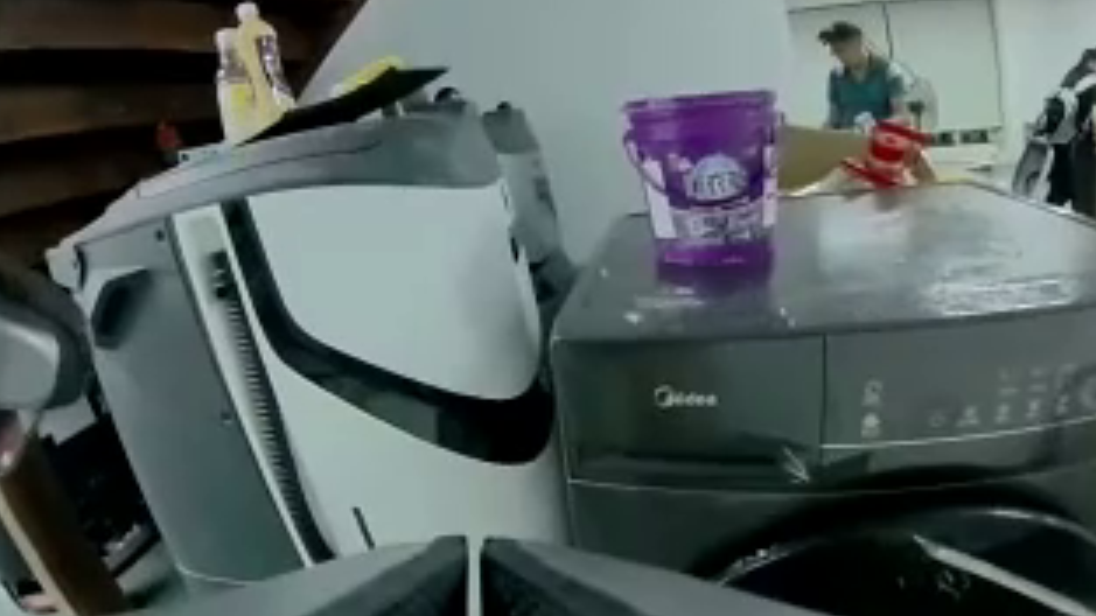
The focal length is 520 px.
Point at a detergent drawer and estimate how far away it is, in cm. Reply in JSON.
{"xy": [681, 407], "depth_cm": 40.5}
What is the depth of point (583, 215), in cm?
185.5
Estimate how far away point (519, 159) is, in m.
1.426
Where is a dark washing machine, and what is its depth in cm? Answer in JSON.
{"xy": [929, 460], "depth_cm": 32.8}
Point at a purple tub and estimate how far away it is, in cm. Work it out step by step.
Pixel: (705, 176)
Edge pixels: (641, 187), (774, 181)
Size in pixels = √((774 - 641)² + (187 - 181)²) = 133 px
Physical size ≈ 14.4 cm
Distance from the camera = focal length · physical size / size in pixels = 520 · 14.4 / 133 = 56.3 cm
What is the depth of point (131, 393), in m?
0.714
